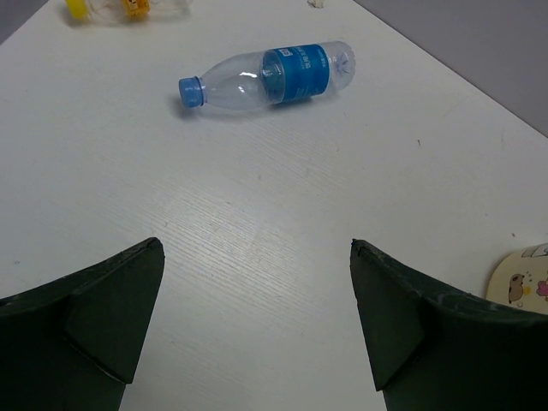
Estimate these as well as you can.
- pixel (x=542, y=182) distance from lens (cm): 55.8
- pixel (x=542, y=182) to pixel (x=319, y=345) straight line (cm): 48.2
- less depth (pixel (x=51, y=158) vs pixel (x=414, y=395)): pixel (x=414, y=395)
